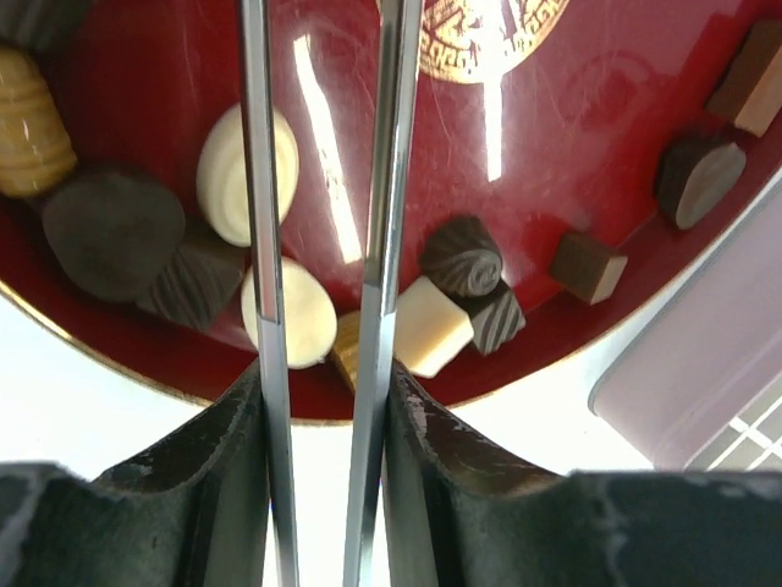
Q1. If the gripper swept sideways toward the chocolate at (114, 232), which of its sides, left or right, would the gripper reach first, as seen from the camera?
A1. Right.

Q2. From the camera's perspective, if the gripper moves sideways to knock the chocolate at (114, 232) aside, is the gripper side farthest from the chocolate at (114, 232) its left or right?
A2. Right.

